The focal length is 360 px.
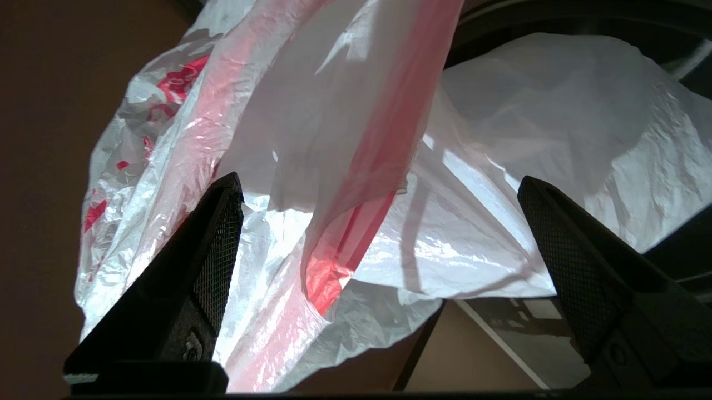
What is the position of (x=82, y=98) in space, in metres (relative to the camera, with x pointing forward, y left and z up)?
(0.537, 0.421, 0.155)

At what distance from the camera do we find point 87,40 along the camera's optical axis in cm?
56.6

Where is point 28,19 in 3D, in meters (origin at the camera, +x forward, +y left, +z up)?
(0.530, 0.495, 0.270)

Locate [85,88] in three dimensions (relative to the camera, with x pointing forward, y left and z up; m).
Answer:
(0.542, 0.419, 0.171)

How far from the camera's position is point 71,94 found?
533 mm

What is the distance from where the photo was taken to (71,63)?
543 mm

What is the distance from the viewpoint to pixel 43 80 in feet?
1.70

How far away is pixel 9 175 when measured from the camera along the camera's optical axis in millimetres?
470

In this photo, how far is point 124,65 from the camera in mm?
587

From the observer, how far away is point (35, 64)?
0.52 m

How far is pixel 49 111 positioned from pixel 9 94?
0.154 feet

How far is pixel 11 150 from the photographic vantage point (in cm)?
47.7

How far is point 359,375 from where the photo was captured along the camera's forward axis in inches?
27.54
